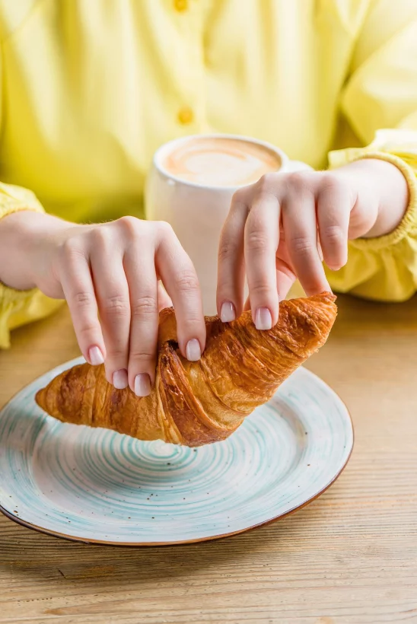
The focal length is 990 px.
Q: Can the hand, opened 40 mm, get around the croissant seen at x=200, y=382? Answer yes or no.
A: no
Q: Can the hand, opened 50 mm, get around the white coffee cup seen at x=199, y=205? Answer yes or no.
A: no
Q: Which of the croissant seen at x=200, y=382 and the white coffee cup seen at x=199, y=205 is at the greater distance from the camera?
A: That's the white coffee cup.
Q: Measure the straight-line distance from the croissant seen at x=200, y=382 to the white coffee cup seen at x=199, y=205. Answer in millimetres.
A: Best guess: 136 mm.
